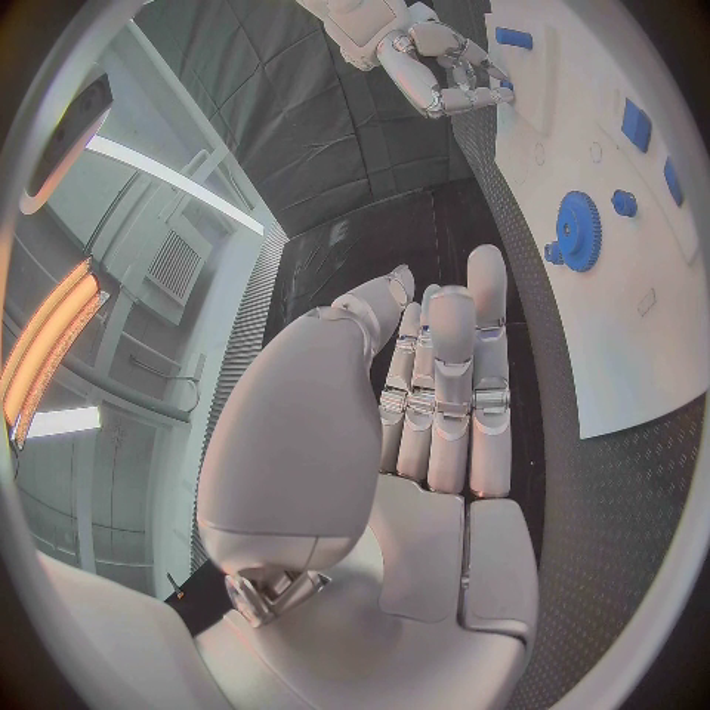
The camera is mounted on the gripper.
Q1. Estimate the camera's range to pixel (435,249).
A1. Around 81.6 cm.

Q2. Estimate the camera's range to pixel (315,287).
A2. Around 101.9 cm.

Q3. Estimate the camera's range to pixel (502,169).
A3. Around 23.4 cm.

